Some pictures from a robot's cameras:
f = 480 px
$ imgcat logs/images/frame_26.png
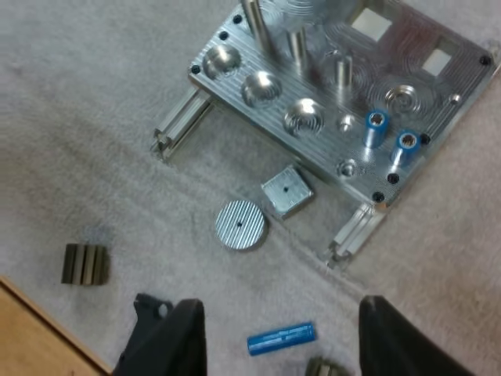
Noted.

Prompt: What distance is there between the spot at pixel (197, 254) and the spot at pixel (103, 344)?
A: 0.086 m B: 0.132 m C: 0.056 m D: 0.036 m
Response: B: 0.132 m

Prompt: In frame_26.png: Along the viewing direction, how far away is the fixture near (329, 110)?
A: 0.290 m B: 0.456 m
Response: B: 0.456 m

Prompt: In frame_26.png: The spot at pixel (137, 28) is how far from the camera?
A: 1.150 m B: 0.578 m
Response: B: 0.578 m

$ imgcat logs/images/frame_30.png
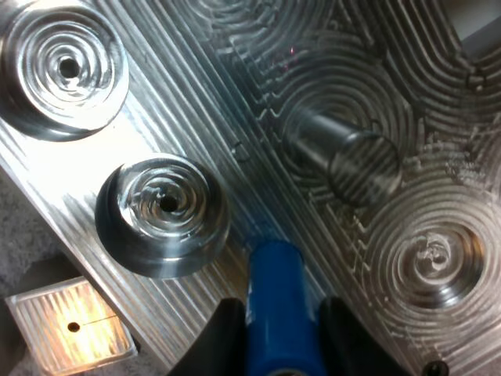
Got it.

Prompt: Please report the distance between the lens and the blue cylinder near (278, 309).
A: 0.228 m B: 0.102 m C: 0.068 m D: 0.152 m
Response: B: 0.102 m

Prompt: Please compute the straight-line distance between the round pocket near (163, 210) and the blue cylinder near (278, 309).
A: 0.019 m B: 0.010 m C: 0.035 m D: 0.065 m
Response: D: 0.065 m

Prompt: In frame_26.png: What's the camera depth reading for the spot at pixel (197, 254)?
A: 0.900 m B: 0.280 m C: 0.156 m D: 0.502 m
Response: D: 0.502 m

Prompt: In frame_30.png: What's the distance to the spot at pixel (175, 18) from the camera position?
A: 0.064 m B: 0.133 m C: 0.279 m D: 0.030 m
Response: B: 0.133 m

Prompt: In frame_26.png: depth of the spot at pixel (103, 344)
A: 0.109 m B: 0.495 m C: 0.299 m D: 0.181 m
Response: B: 0.495 m

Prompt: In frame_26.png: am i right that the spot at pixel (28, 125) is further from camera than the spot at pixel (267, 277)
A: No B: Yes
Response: B: Yes

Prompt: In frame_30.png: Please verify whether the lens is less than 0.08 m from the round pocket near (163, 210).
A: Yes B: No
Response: B: No

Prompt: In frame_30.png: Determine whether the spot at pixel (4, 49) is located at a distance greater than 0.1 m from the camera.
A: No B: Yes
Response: B: Yes

